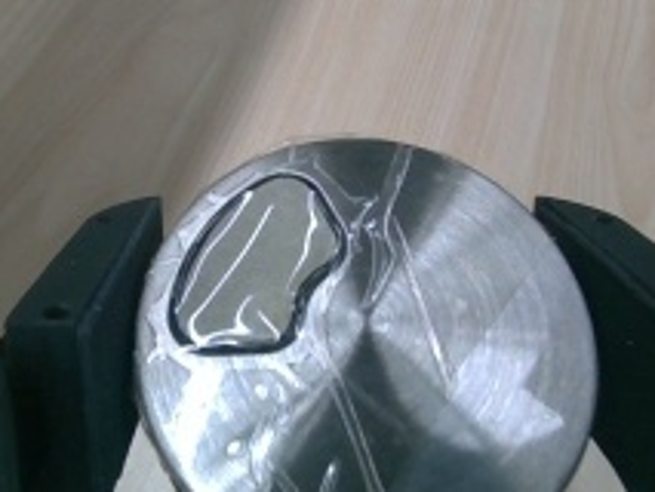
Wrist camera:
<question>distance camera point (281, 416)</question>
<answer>0.073 m</answer>
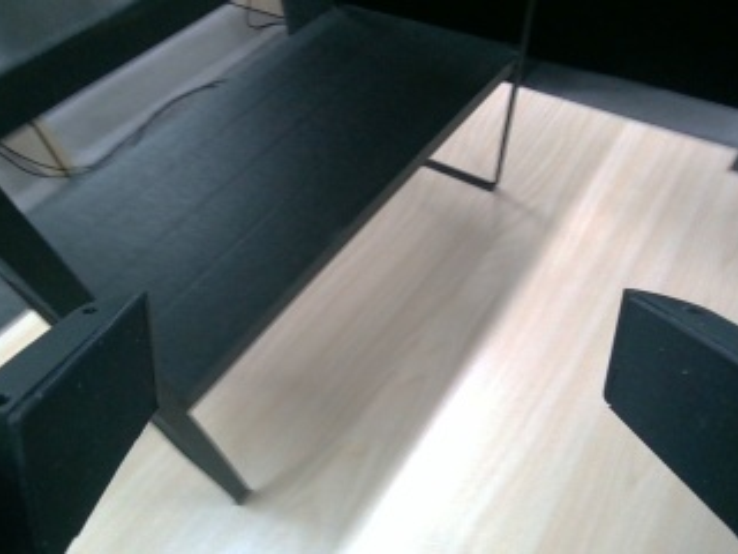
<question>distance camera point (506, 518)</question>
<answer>0.357 m</answer>
